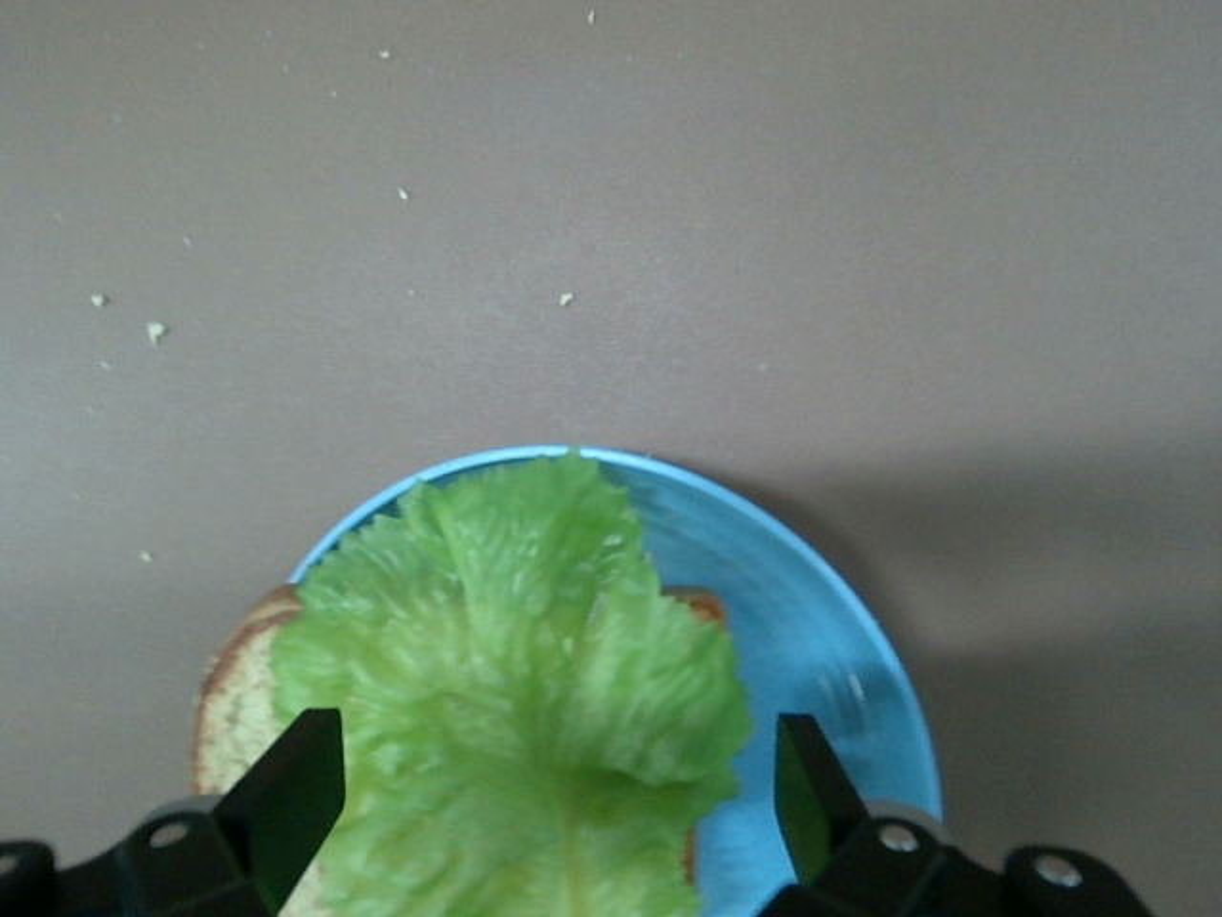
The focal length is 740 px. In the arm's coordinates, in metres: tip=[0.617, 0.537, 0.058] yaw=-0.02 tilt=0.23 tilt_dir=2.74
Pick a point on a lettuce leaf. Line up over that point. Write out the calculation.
Lettuce leaf: at (545, 715)
Going straight down, the gripper lands at: (590, 698)
Gap right in the picture ≈ -0.011 m
Gap up in the picture ≈ -0.005 m
Picture right, in the arm's axes = (cos(yaw), sin(yaw)) = (cos(-0.02), sin(-0.02)) = (1.000, -0.020)
Picture up, in the arm's axes = (-sin(yaw), cos(yaw)) = (0.020, 1.000)
Move = gap right × picture right + gap up × picture up = -0.011 × (1.000, -0.020) + (-0.005) × (0.020, 1.000) = (-0.011, -0.005) m
Target = tip + move = (0.617, 0.537) + (-0.011, -0.005) = (0.606, 0.532) m
Distance to move = √((-0.011)² + (-0.005)²) = 0.012 m
Already lined up (within 0.02 m)? 0.012 < 0.02, so yes
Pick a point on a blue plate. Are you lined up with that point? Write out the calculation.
Blue plate: at (816, 658)
Going straight down, the gripper lands at: (590, 698)
Gap right in the picture ≈ 0.057 m
Gap up in the picture ≈ 0.005 m
Picture right, in the arm's axes = (cos(yaw), sin(yaw)) = (cos(-0.02), sin(-0.02)) = (1.000, -0.020)
Picture up, in the arm's axes = (-sin(yaw), cos(yaw)) = (0.020, 1.000)
Move = gap right × picture right + gap up × picture up = 0.057 × (1.000, -0.020) + 0.005 × (0.020, 1.000) = (0.057, 0.004) m
Target = tip + move = (0.617, 0.537) + (0.057, 0.004) = (0.674, 0.541) m
Distance to move = √(0.057² + 0.004²) = 0.057 m
Lined up (within 0.02 m)? 0.057 ≥ 0.02, so no
